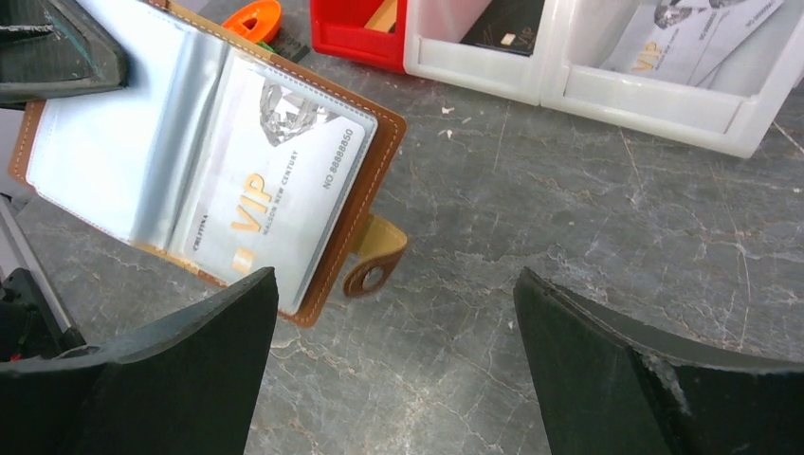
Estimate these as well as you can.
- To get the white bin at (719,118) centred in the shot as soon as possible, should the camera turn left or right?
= right
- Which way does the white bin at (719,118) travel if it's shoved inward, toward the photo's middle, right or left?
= left
